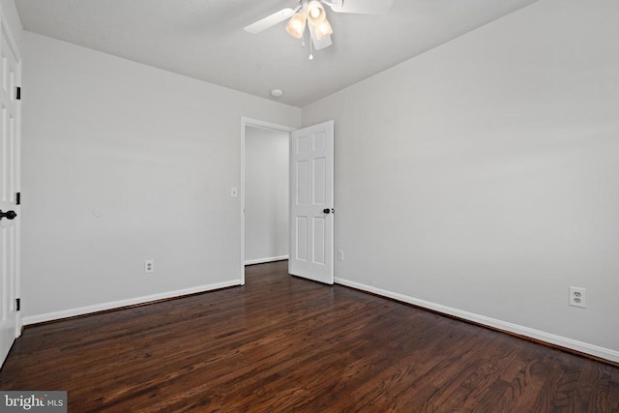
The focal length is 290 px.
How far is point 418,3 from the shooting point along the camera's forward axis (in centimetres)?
214

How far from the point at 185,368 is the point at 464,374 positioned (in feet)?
5.49

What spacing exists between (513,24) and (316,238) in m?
2.81

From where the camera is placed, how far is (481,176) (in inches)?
96.2

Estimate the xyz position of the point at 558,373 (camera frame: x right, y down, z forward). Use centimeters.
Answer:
(148, 99, 174)

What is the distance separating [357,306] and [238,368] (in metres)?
1.45

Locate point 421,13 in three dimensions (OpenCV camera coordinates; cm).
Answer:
(85, -148, 224)

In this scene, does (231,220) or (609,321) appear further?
(231,220)

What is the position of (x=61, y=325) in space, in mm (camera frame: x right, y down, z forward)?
(-2057, 986, 2432)

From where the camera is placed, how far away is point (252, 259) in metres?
5.02

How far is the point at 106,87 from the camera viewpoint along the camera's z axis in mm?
2781

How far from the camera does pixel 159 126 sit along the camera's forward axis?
10.1 feet

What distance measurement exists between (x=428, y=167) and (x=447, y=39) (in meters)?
1.13

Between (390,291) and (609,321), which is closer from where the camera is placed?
(609,321)

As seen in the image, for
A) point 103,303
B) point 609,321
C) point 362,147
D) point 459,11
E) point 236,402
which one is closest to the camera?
point 236,402

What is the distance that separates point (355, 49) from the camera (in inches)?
108

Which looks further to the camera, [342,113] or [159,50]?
[342,113]

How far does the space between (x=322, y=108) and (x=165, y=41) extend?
2009mm

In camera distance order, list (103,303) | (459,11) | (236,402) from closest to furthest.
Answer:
(236,402) < (459,11) < (103,303)

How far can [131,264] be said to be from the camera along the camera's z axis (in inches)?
114

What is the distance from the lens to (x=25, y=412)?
1.39 metres

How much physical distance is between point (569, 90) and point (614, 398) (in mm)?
1868

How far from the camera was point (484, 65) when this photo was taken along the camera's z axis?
2422mm
